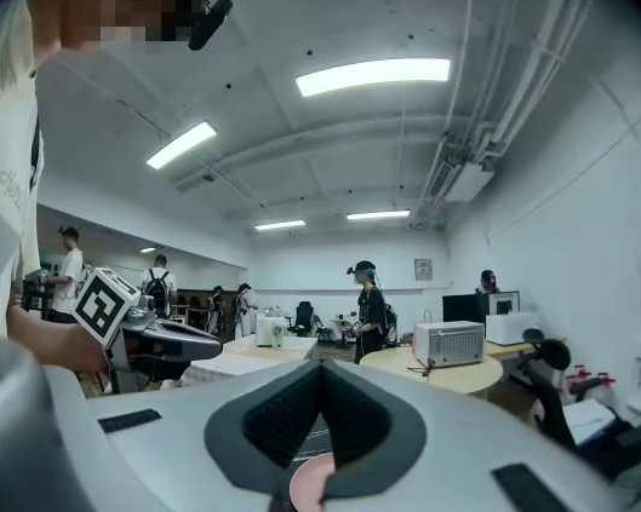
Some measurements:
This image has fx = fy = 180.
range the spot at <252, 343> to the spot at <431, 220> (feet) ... 15
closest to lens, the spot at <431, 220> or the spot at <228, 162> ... spot at <228, 162>
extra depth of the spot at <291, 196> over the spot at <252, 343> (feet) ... 8
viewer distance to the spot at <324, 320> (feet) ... 15
